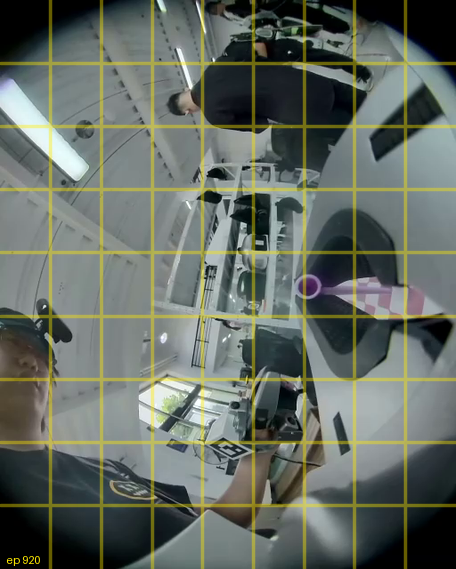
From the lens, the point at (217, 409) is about 12.5ft away.
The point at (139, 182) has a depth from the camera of 5.1ft.
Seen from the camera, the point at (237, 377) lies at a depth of 19.1ft.
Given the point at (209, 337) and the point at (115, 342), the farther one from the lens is the point at (209, 337).
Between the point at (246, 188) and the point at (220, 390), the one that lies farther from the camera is the point at (220, 390).
